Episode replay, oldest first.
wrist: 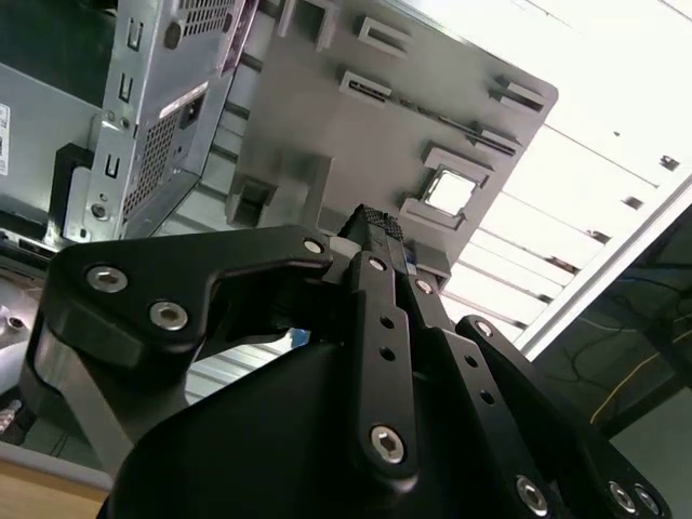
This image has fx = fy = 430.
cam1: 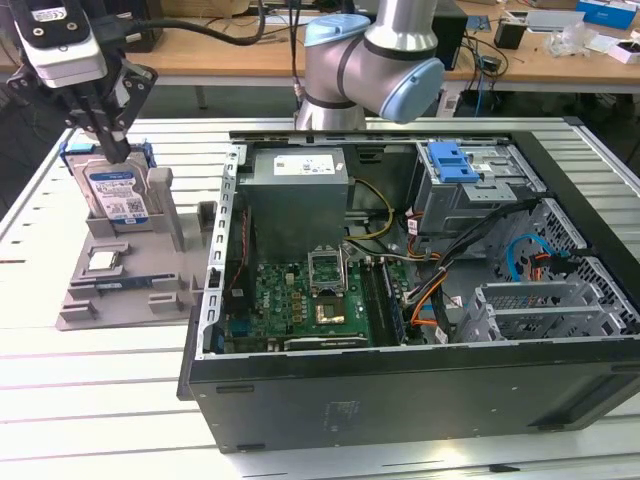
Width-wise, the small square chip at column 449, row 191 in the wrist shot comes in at 34 millimeters.
